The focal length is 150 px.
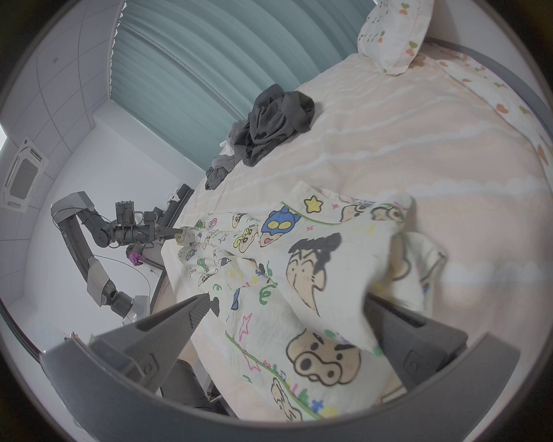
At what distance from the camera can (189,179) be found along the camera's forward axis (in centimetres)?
253.1

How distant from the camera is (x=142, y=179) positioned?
200.1 centimetres

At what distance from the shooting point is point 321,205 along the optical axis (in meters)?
0.171

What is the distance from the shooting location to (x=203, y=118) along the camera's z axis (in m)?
1.591

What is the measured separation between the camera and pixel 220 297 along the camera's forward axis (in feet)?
0.627

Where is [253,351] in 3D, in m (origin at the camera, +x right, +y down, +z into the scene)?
(-0.019, 0.108, 0.098)

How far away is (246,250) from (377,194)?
0.544 feet

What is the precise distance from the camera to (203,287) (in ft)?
0.745

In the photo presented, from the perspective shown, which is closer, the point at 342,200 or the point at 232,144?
the point at 342,200

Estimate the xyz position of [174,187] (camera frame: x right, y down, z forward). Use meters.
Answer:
(-1.879, -0.624, 2.395)

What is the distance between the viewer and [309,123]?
0.332 m

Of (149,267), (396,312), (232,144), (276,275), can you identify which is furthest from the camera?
(149,267)

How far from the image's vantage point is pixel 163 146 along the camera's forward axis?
6.983ft

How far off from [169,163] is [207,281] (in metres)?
2.963

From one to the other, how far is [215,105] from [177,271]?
182.9 centimetres

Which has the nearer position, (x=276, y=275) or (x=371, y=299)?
(x=371, y=299)

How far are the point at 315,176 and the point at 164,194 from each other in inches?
117.74

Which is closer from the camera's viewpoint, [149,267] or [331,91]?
[331,91]

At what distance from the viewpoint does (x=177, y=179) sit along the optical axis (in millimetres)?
2399

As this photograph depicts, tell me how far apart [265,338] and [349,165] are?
0.213 meters

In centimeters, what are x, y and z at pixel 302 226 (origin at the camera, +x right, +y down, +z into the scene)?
(2.9, 0.6, 16.5)

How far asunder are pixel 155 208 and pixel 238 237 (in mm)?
2809

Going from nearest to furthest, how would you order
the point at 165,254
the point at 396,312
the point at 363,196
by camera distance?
the point at 396,312, the point at 363,196, the point at 165,254
